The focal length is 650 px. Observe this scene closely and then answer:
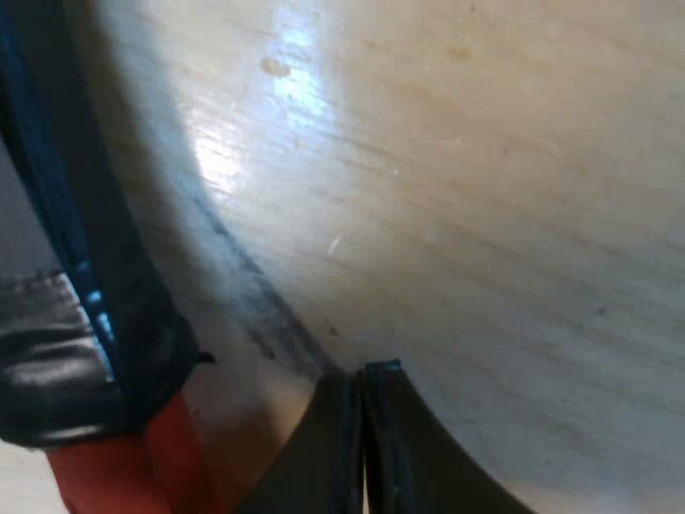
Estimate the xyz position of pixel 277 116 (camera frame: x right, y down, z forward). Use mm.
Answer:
(-12, -25, 107)

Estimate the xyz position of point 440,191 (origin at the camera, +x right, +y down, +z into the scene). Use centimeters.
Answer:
(1.5, -1.3, 10.9)

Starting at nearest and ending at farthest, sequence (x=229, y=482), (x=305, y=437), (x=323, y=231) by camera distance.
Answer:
1. (x=305, y=437)
2. (x=323, y=231)
3. (x=229, y=482)

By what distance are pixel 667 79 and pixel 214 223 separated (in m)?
0.076

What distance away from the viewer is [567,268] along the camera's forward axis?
112mm

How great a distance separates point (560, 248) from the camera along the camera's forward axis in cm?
11.1

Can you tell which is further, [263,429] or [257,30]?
[263,429]

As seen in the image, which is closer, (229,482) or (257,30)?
(257,30)

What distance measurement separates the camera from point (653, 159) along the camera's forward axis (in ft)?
0.340

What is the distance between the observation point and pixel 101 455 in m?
0.105

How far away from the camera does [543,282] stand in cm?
11.3

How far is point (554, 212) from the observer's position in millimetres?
108

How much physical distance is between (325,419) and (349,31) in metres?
0.059

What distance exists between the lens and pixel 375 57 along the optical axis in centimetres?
10.2

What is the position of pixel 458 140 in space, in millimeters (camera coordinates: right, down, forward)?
(17, -21, 106)

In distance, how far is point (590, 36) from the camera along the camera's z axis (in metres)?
0.098

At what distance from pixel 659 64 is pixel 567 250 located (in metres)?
0.031

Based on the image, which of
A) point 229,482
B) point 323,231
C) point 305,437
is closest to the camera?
point 305,437

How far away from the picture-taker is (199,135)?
0.361ft

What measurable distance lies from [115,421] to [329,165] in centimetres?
5.3

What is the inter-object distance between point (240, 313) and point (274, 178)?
27mm

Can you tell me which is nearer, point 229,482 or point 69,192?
point 69,192

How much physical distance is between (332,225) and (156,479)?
5.1 centimetres
